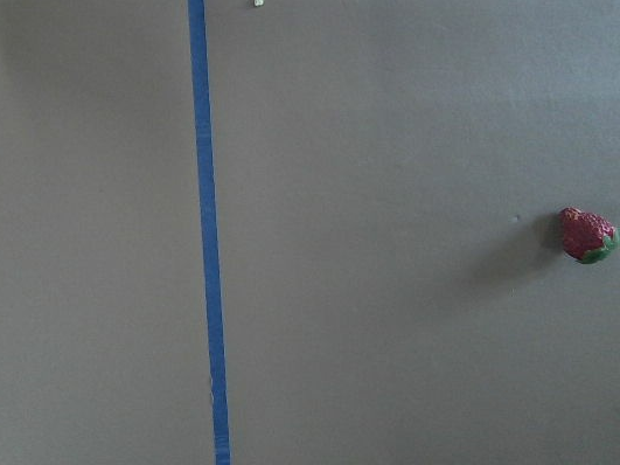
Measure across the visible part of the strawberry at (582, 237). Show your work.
True span ≈ 3.1 cm
Endpoints: (570, 255), (598, 215)
Span in pixels = √((598 - 570)² + (255 - 215)²) = 49 px
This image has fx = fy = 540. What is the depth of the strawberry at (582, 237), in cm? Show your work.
Distance = focal length × true span / span in pixels = 540 × 3.1 / 49 = 34.2 cm
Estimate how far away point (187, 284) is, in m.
0.348
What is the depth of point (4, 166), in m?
0.330
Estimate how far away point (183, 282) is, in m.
0.347
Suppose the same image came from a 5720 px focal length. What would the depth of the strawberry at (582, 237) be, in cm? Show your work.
Distance = focal length × true span / span in pixels = 5720 × 3.1 / 49 = 361.9 cm
